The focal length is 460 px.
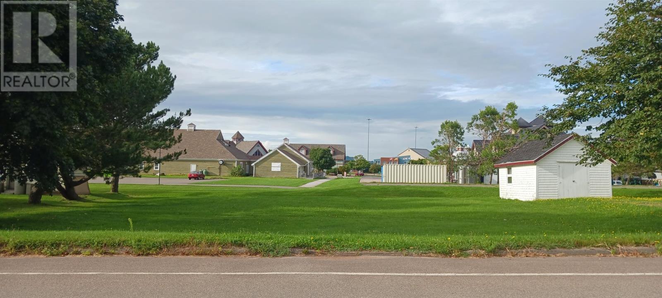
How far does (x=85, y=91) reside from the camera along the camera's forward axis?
45.9 ft

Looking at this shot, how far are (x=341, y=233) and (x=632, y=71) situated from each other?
28.2 feet

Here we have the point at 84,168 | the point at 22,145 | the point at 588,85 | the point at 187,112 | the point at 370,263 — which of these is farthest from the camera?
the point at 187,112

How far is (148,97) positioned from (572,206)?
72.6ft

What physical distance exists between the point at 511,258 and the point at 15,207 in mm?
21057

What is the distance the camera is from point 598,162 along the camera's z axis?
13609mm

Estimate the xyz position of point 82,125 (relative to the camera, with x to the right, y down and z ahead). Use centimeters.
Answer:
(-967, -91, 1795)

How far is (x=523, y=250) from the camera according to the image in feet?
29.8

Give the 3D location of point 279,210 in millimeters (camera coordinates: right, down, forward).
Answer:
(-2337, 2784, 20750)

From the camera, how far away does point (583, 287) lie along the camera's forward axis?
6.81 meters

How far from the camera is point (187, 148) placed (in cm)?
7156

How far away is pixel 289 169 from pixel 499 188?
41.8 m

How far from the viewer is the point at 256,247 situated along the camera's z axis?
914 centimetres

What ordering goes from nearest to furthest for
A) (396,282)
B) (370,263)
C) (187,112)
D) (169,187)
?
1. (396,282)
2. (370,263)
3. (187,112)
4. (169,187)

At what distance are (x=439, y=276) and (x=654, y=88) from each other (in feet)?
25.1

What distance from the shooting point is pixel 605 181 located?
92.5 ft

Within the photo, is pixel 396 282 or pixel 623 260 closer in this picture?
pixel 396 282

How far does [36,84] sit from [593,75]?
15326 mm

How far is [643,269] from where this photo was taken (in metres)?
7.84

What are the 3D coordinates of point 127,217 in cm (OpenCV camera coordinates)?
(-786, 262, 1778)

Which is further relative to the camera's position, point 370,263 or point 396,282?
point 370,263

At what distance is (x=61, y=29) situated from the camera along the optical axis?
42.6ft

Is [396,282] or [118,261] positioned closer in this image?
[396,282]
